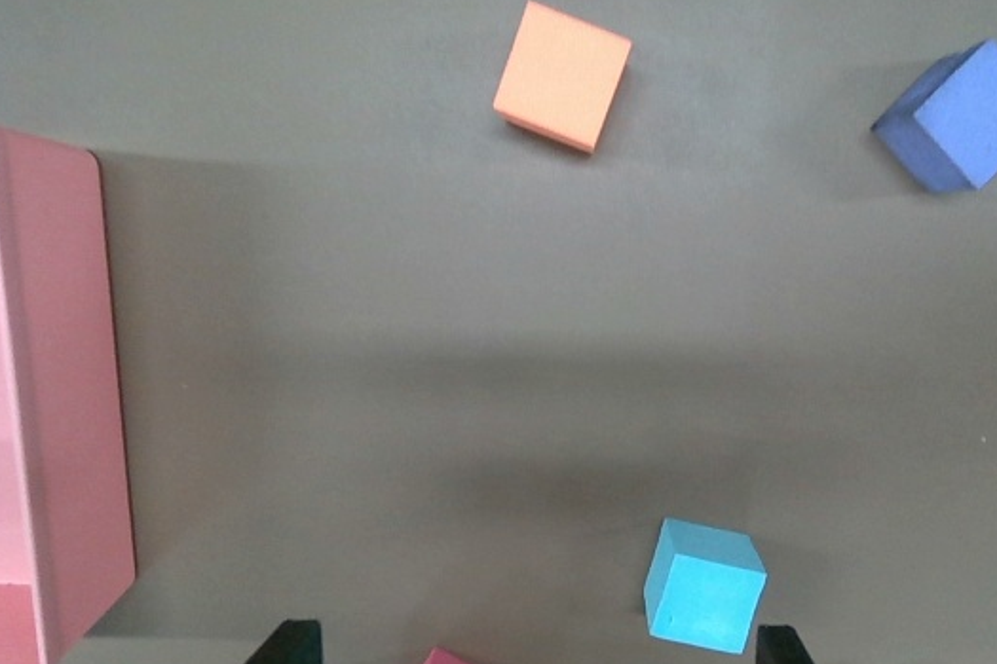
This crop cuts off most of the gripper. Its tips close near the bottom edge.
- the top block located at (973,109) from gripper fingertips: 38.4 cm
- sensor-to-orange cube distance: 39.4 cm
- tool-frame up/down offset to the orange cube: up 19.3 cm
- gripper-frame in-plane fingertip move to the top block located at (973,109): right 22.2 cm / up 18.1 cm
